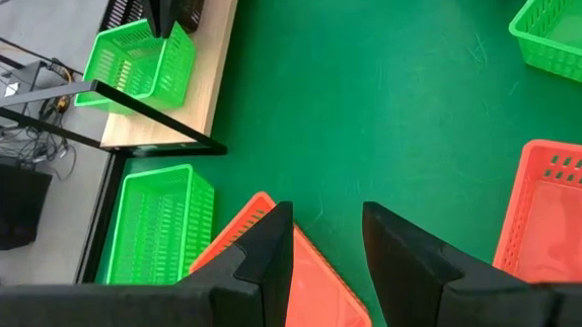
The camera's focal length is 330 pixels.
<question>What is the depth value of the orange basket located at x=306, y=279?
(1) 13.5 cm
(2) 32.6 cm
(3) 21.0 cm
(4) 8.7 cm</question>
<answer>(2)</answer>
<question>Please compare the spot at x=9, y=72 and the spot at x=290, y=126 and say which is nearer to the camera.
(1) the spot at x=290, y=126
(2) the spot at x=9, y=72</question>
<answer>(1)</answer>
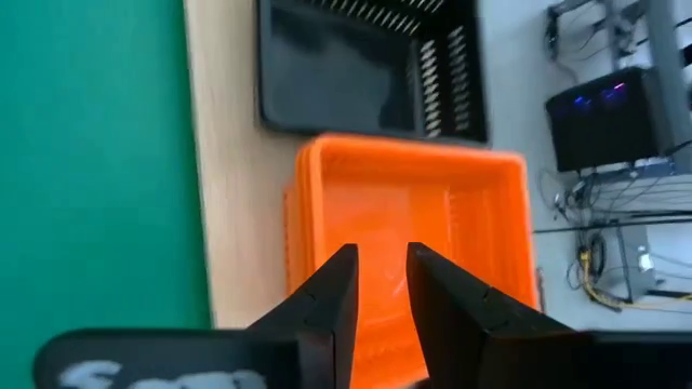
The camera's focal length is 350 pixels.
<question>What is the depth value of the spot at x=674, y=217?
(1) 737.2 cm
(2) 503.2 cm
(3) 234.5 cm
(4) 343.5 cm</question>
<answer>(3)</answer>
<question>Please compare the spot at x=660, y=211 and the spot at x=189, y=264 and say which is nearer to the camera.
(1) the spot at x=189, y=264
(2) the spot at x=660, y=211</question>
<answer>(1)</answer>
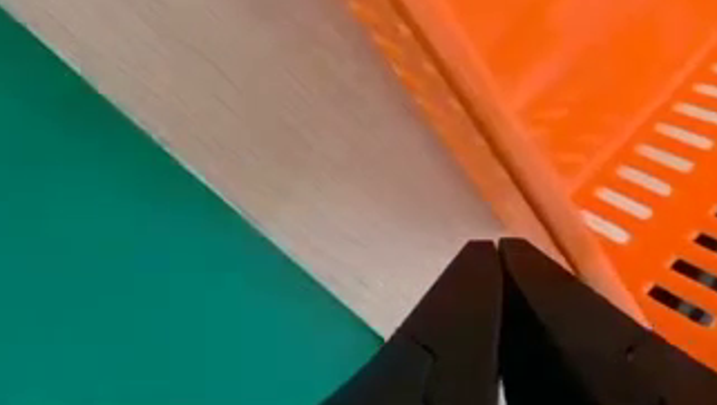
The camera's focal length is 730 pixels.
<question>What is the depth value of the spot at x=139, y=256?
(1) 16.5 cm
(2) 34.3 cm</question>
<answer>(1)</answer>
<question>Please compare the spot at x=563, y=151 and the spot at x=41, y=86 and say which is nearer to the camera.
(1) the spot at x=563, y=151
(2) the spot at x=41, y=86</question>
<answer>(2)</answer>
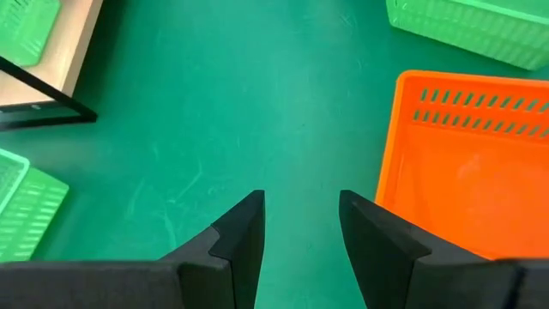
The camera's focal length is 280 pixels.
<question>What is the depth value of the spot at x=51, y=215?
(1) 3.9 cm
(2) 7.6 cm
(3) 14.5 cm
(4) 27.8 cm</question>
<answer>(4)</answer>
